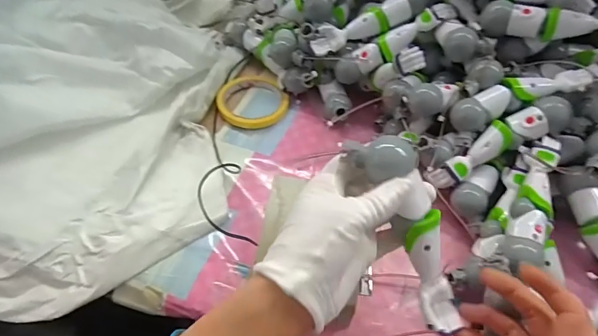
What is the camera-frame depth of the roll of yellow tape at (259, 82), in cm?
52.9
